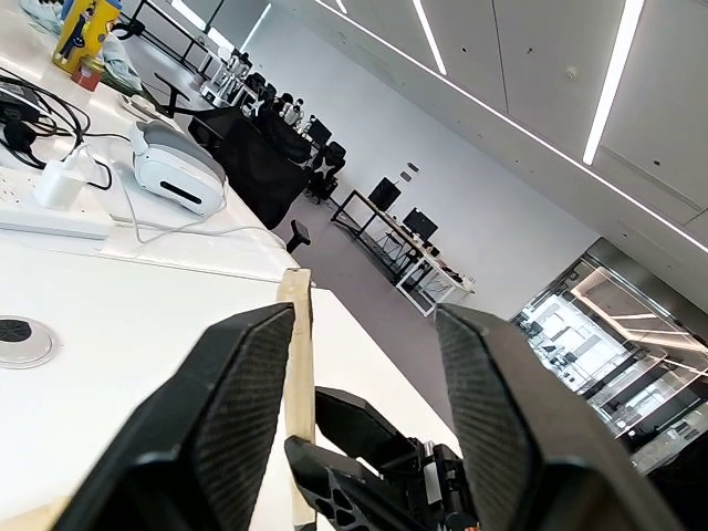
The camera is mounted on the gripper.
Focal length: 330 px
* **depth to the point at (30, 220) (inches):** 14.3
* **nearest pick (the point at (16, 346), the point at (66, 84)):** point at (16, 346)
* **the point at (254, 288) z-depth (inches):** 24.3
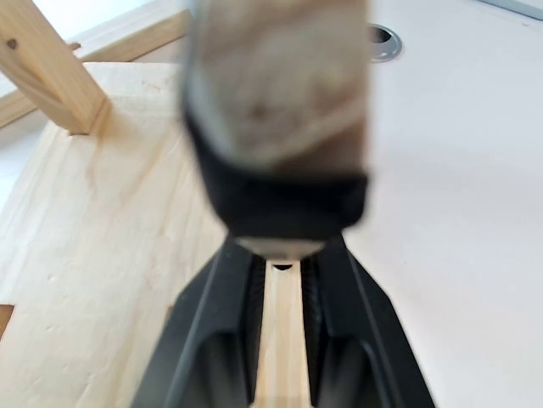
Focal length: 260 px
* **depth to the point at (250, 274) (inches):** 2.5
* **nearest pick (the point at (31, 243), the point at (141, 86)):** point at (31, 243)
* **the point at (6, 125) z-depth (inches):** 7.8
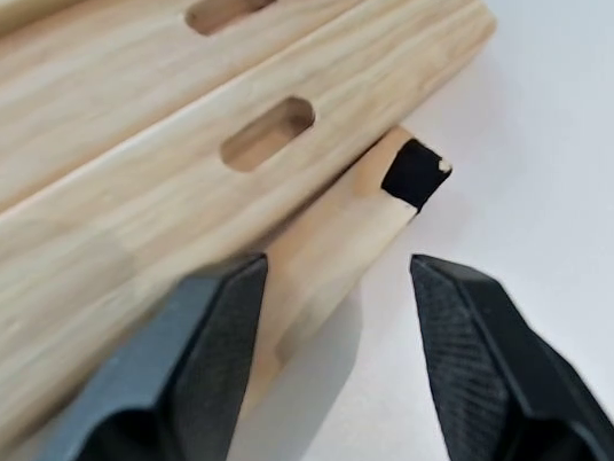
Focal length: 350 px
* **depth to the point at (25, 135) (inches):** 3.2
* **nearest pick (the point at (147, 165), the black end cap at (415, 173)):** point at (147, 165)
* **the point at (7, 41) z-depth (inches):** 3.5
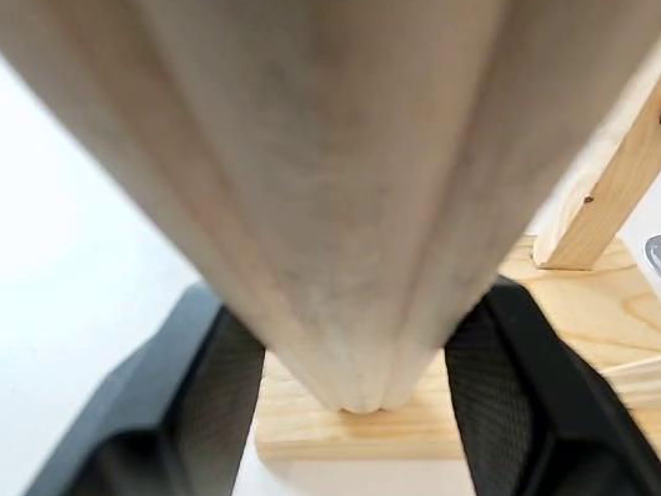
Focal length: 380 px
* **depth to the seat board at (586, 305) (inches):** 8.3
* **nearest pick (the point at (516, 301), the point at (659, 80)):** point at (516, 301)
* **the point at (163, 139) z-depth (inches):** 1.8
